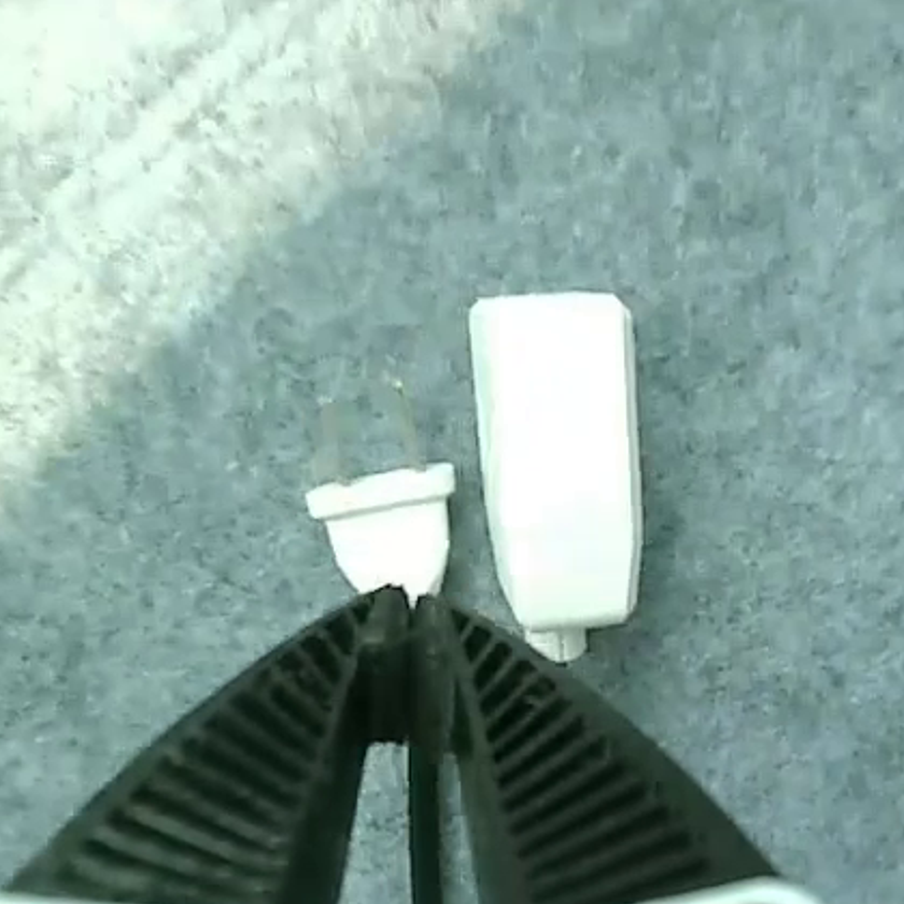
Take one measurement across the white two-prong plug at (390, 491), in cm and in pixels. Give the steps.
Actual size ≈ 2.3 cm
Endpoints: (315, 486), (448, 495)
Size in pixels = √((448 − 315)² + (495 − 486)²) = 133 px
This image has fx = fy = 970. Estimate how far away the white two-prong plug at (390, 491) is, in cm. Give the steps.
Depth = focal length × actual size ÷ size in pixels = 970 × 2.3 ÷ 133 = 16.8 cm
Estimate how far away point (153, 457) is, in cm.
16.7
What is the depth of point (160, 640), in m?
0.17
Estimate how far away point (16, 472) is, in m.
0.17
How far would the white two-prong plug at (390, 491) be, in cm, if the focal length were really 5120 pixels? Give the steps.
Depth = focal length × actual size ÷ size in pixels = 5120 × 2.3 ÷ 133 = 88.5 cm
